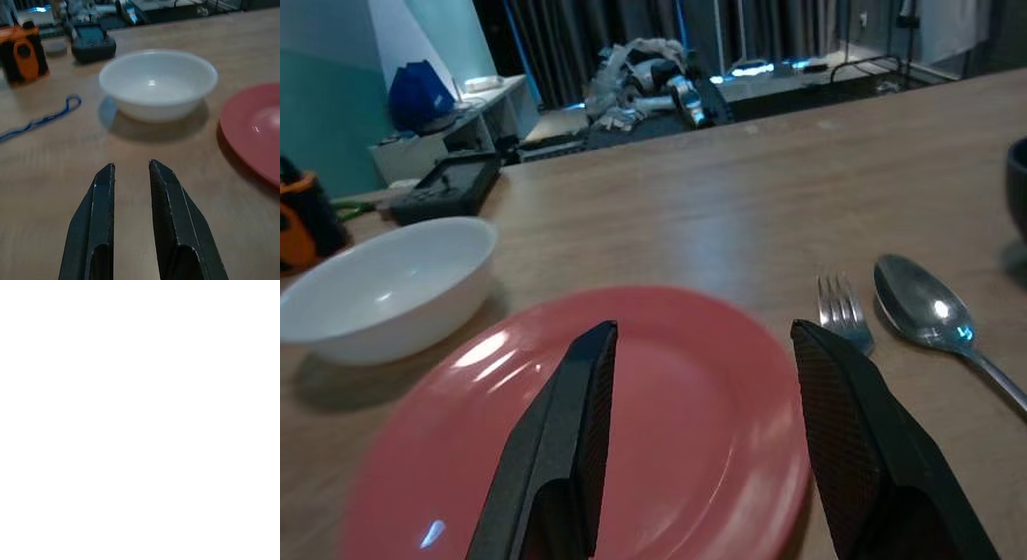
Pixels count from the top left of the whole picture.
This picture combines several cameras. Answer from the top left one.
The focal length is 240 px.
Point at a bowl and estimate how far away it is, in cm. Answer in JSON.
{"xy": [158, 83], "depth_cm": 38.4}
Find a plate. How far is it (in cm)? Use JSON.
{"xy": [266, 131], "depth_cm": 28.3}
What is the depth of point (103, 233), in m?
0.067
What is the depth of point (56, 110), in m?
0.367
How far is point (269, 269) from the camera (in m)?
0.172
